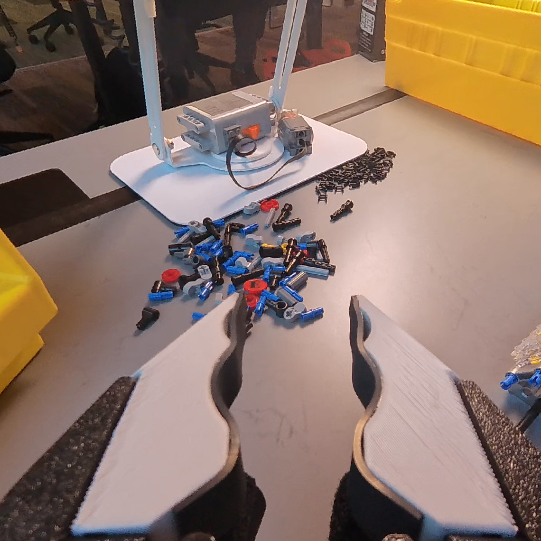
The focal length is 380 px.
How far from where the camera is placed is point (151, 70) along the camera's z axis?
334 mm

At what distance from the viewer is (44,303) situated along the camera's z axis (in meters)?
0.22

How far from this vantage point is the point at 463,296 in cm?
24.7

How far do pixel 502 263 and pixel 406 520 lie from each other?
0.26 meters

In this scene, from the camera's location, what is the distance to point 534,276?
256 millimetres

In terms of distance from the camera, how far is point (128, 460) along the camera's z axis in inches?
2.78

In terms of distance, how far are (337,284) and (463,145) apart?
0.861 ft

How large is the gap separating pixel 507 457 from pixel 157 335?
8.28 inches

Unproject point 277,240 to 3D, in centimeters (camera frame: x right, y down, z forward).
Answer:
(0.7, -1.9, 29.8)

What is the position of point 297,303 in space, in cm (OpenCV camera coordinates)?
(1.9, 2.3, 24.5)

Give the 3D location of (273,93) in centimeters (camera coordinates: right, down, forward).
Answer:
(0.7, -18.1, 45.1)

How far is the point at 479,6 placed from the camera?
41.1 centimetres

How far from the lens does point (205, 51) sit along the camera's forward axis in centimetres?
299.5

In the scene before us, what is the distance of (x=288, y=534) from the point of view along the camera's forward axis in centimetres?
14.5

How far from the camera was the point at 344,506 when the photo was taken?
15.1 cm
